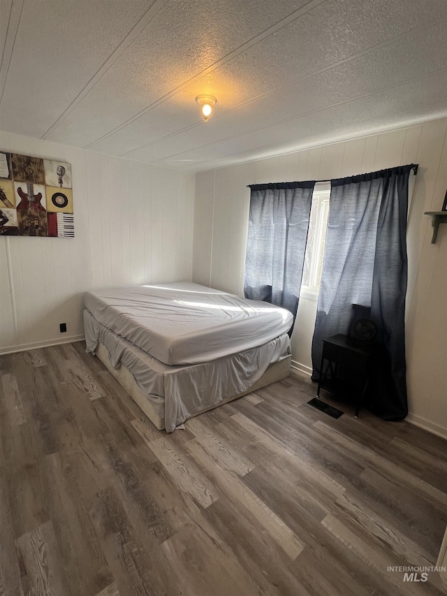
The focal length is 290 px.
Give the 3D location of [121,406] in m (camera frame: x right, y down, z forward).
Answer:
(-0.85, 0.91, 2.39)

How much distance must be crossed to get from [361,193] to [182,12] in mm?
1905

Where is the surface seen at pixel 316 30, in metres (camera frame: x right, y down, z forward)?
(0.39, -1.14, 1.22)

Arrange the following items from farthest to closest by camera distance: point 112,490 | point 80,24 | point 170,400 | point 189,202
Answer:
point 189,202 → point 170,400 → point 112,490 → point 80,24

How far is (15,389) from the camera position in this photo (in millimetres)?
2541

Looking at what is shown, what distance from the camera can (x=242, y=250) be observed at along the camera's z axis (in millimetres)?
3705

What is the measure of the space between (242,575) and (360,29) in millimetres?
2388

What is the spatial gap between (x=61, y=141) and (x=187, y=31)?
96.9 inches

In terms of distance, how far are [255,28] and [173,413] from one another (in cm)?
224

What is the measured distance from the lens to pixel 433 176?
2131 millimetres

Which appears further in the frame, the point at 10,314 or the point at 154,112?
the point at 10,314

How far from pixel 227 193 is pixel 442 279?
2.64 m

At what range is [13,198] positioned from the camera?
3008 millimetres

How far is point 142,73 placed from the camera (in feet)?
5.34

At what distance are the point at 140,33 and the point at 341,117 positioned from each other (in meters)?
1.47

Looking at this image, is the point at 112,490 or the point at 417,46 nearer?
the point at 417,46

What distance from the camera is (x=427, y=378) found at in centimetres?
229

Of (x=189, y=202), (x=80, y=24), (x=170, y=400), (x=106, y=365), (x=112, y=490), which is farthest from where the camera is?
(x=189, y=202)

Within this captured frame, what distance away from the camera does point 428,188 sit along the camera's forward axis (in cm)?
216

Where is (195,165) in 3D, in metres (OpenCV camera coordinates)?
(-0.38, -1.77, 3.84)

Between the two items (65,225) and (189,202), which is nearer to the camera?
(65,225)

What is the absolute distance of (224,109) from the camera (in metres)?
2.03

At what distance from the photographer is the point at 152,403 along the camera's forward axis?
2150mm
